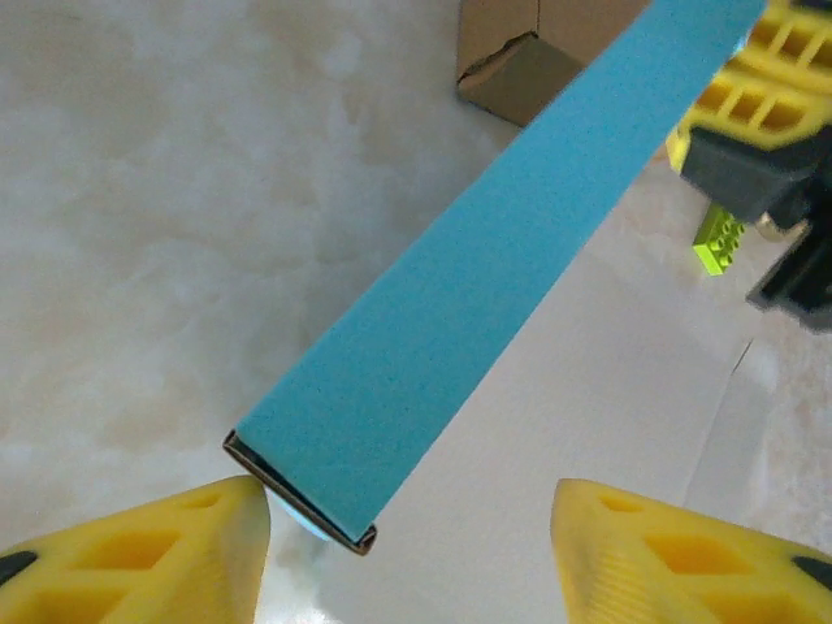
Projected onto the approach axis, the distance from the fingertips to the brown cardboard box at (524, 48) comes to 0.181 meters.
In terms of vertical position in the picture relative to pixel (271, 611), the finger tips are further up.
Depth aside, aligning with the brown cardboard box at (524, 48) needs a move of 0.049 meters right and 0.080 meters up.
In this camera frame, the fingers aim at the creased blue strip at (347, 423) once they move up.
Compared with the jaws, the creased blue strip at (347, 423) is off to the left.
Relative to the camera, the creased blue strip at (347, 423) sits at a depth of 0.085 meters.
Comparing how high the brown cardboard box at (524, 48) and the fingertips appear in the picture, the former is higher.
